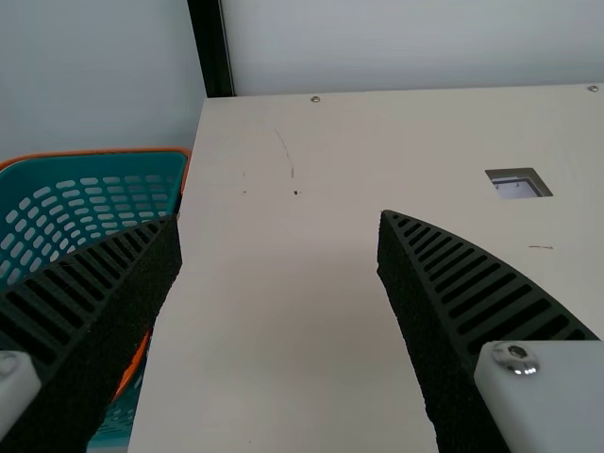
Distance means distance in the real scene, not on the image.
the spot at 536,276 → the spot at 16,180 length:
660 millimetres
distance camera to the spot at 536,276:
352 millimetres
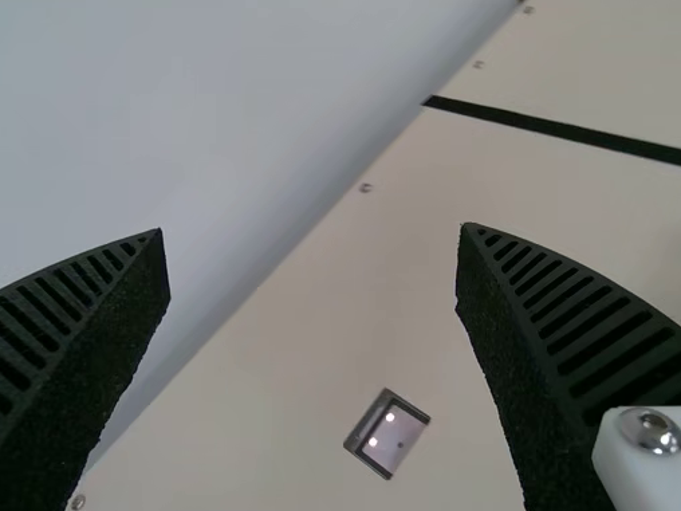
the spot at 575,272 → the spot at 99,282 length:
96 millimetres
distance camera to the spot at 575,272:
103 millimetres
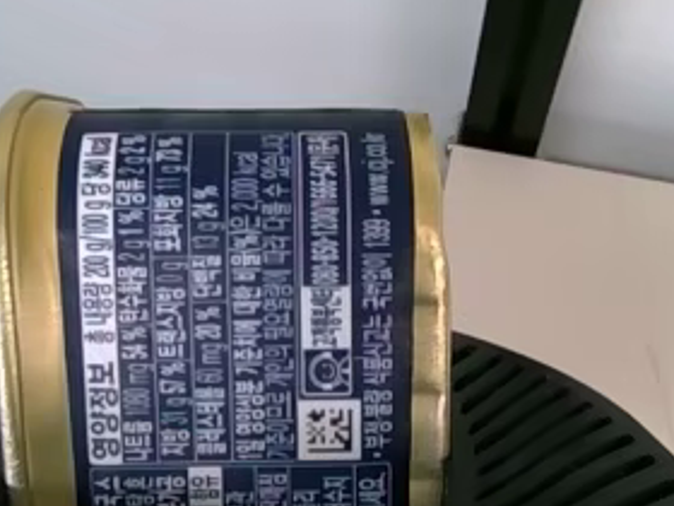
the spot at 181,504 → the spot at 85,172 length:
37 millimetres
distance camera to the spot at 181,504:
99 millimetres
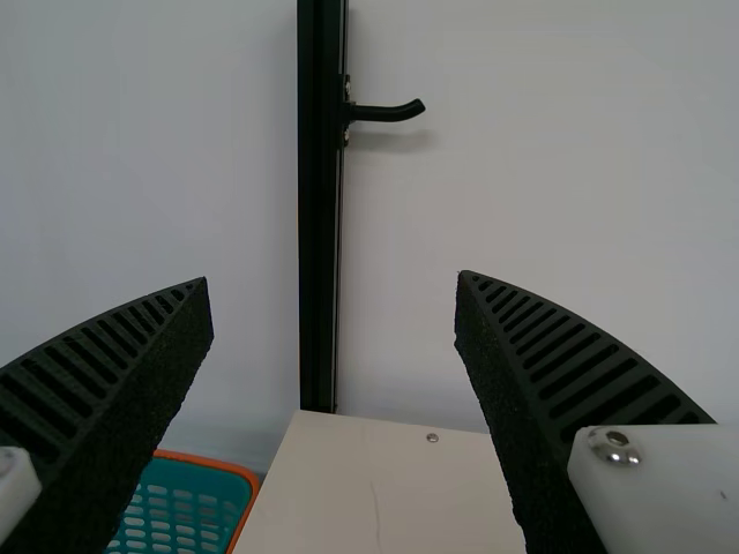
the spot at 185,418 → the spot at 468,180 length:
522 millimetres
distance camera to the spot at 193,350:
119 millimetres
